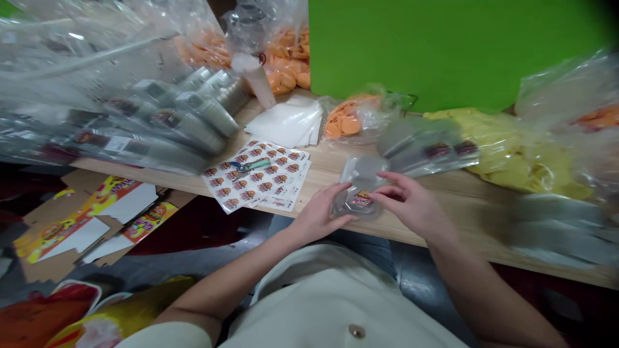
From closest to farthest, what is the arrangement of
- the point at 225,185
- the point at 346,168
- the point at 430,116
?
the point at 346,168 → the point at 225,185 → the point at 430,116

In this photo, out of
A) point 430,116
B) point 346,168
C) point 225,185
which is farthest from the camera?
point 430,116

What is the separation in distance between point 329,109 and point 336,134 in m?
0.124

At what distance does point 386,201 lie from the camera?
226 millimetres

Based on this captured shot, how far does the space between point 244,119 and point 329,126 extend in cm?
30.8

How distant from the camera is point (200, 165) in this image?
1.400 ft

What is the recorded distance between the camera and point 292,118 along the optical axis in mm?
498

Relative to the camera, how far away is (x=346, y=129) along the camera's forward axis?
1.432 ft

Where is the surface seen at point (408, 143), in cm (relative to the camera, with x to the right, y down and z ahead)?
(22.7, -9.3, 36.2)

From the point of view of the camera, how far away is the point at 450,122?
0.377m

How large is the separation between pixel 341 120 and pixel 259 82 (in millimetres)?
294

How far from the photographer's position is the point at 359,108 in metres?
0.392

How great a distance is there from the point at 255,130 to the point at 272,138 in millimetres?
75

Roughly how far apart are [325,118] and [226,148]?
1.105 ft

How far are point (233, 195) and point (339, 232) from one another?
329mm

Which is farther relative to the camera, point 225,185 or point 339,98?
point 339,98

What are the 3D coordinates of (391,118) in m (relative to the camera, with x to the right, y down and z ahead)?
(0.227, -0.207, 0.440)

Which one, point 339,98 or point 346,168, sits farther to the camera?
point 339,98

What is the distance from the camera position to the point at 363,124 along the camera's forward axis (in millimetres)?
404

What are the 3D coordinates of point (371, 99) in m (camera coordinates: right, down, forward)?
(0.152, -0.252, 0.395)

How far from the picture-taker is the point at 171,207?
50.9 centimetres

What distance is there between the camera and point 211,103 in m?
0.396

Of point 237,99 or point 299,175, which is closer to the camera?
point 299,175
